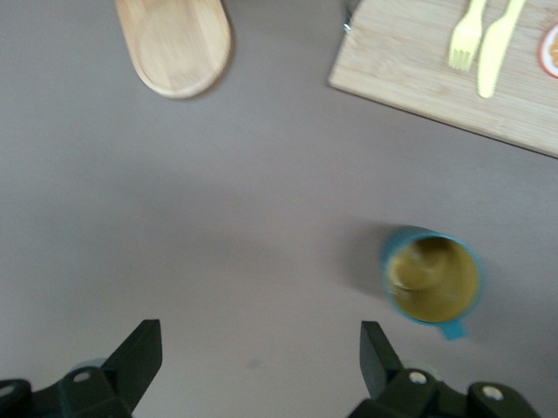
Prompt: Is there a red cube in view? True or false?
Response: False.

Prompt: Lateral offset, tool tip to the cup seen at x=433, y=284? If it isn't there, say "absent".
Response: 17.6 centimetres to the right.

